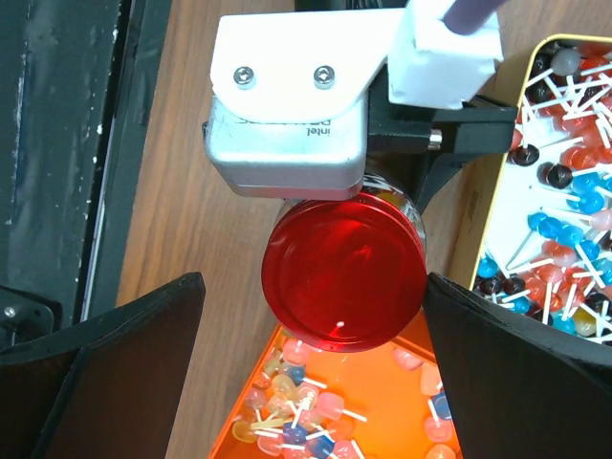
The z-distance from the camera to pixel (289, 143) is 3.5 inches.
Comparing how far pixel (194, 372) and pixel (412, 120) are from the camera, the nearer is pixel (412, 120).
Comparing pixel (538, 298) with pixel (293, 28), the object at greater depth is pixel (538, 298).
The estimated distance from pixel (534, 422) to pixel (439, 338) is 2.2 inches.
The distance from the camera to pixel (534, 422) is 2.9 inches.
